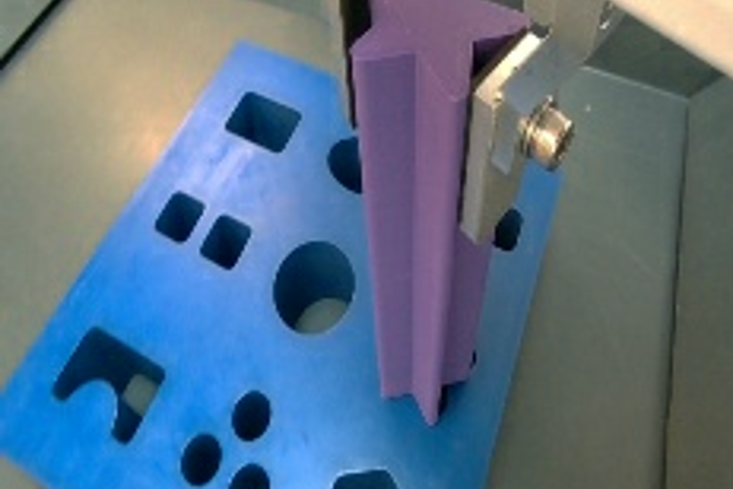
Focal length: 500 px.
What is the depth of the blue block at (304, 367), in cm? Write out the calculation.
Actual size ≈ 22.6 cm
Opposite edges: (87, 269), (489, 450)
Size in the image = √((489 - 87)² + (450 - 269)²) = 441 px
Depth = focal length × actual size / size in the image = 500 × 22.6 / 441 = 25.6 cm
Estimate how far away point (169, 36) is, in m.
0.427
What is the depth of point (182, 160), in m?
0.301
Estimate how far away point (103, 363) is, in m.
0.272
